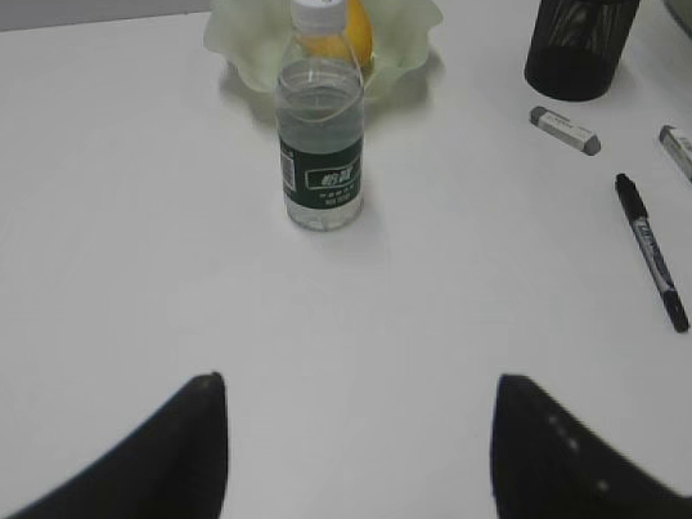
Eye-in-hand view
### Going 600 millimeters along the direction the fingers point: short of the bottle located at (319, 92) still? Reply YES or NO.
NO

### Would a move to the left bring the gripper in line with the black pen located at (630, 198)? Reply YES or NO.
NO

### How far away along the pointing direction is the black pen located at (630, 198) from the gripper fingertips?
35.6 centimeters

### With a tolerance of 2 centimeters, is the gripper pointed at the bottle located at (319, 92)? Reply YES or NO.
NO

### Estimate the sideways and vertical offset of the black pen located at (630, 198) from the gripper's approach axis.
20.9 centimeters right, then 6.1 centimeters down

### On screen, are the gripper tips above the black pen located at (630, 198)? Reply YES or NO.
NO

